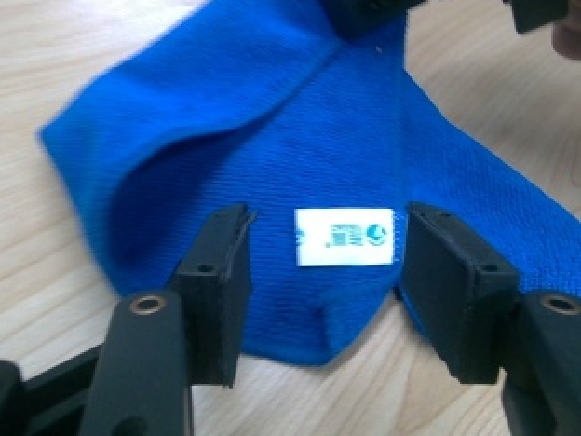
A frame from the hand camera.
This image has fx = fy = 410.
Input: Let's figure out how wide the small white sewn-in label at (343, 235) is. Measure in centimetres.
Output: Looks like 1.9 centimetres.
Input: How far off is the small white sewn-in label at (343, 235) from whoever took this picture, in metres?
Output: It's 0.141 metres away.
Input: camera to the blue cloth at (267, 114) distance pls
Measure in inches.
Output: Looks like 6.3 inches.
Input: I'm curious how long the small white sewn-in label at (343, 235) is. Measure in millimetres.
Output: Probably 35 millimetres.
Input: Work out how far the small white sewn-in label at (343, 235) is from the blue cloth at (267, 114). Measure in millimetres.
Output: They're about 58 millimetres apart.
